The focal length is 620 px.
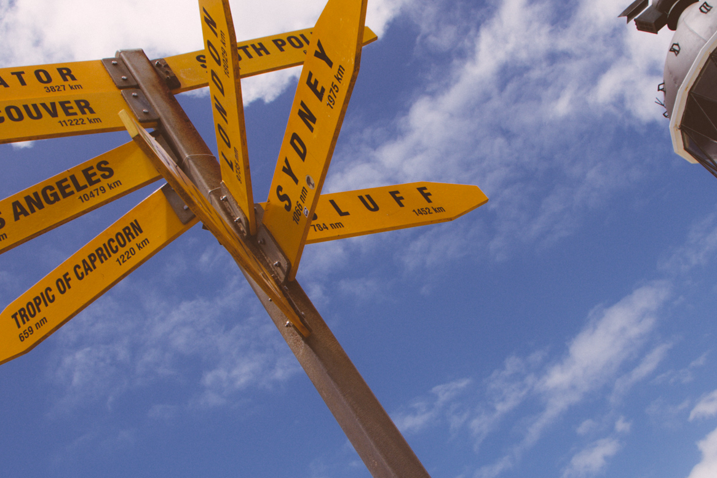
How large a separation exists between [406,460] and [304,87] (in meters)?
2.21

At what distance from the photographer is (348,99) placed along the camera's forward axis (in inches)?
134

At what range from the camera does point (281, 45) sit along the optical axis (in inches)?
239

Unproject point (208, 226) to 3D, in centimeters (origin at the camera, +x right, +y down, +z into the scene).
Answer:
(-99, -7, 425)

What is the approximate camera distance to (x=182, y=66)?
18.6ft

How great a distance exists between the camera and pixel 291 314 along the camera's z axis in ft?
12.5

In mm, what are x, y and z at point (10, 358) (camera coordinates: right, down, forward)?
(-2496, 873, 4648)

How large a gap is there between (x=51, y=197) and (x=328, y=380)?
2.63 meters

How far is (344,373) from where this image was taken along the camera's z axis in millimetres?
3760

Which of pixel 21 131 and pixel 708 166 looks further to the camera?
pixel 708 166

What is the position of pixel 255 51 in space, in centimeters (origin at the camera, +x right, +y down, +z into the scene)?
(-92, -170, 590)

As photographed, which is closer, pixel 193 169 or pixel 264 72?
pixel 193 169

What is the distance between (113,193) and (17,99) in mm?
940

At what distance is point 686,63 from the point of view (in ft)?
56.4

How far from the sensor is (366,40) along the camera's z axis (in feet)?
20.7

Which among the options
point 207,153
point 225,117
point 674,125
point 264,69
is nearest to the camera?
point 225,117

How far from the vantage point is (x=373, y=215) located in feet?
15.5

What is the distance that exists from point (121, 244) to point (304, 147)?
1861mm

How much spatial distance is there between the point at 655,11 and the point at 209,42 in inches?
747

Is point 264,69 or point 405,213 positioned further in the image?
point 264,69

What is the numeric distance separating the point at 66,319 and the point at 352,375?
2.23 metres

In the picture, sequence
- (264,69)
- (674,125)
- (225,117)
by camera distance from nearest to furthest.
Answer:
1. (225,117)
2. (264,69)
3. (674,125)

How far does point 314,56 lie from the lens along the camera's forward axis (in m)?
3.58
